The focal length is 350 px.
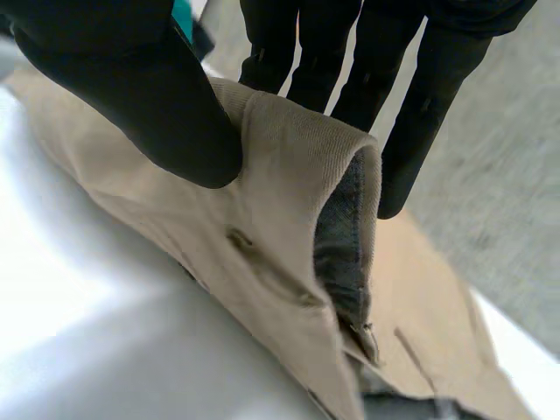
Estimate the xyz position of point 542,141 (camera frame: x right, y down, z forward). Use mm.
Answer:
(402, -100, 518)

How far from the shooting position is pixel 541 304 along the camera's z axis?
0.54 m

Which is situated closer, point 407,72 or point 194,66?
point 194,66

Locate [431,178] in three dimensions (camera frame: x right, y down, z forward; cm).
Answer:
(27.3, -5.1, 60.6)

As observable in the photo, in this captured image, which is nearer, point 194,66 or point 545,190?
point 194,66

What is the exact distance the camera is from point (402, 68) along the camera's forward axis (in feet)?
2.00

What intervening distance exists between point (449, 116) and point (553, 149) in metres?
0.15

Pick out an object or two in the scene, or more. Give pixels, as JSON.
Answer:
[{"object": "grey-lined waistband", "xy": [297, 167]}]

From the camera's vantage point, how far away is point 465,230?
58.6cm

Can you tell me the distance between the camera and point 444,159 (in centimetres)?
59.2

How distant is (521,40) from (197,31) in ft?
1.78

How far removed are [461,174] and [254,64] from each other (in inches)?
21.72

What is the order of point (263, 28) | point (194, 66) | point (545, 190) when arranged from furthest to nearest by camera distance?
point (545, 190) → point (263, 28) → point (194, 66)

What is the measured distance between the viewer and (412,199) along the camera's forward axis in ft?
2.06

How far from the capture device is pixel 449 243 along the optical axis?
23.73 inches

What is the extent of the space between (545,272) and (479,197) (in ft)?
0.49

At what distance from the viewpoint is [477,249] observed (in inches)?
22.85

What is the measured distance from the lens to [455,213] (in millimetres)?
592
